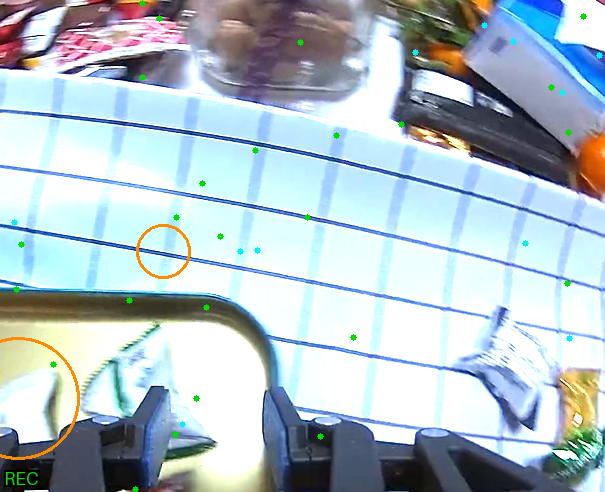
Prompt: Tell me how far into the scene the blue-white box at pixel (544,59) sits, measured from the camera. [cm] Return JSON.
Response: {"estimate_cm": 27.8}

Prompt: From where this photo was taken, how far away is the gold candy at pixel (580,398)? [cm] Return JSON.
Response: {"estimate_cm": 24.5}

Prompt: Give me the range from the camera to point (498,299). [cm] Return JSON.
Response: {"estimate_cm": 28.6}

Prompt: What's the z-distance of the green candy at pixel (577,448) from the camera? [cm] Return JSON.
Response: {"estimate_cm": 23.1}

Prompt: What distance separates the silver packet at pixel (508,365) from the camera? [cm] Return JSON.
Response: {"estimate_cm": 24.0}

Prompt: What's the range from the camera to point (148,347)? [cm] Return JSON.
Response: {"estimate_cm": 22.0}

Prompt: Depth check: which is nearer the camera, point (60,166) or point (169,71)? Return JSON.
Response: {"estimate": "point (60,166)"}

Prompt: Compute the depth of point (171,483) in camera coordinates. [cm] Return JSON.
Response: {"estimate_cm": 21.2}

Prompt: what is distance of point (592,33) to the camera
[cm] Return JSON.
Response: {"estimate_cm": 27.1}

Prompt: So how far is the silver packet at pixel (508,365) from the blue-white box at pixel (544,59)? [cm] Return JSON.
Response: {"estimate_cm": 19.4}

